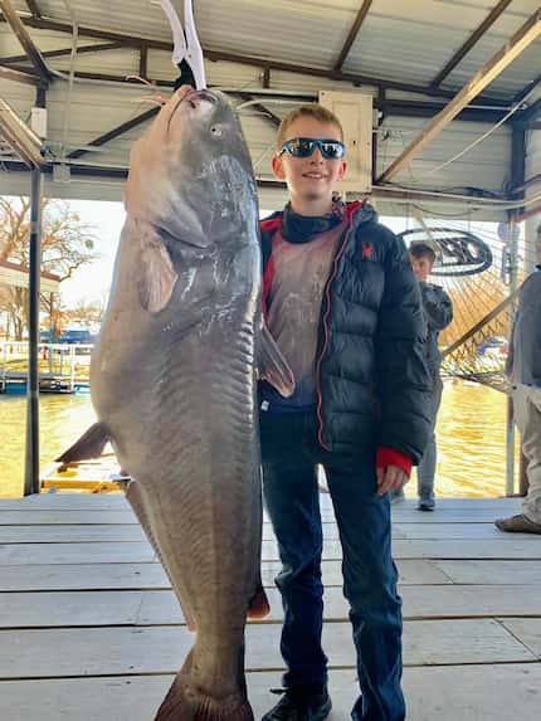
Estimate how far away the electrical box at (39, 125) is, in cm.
414.5
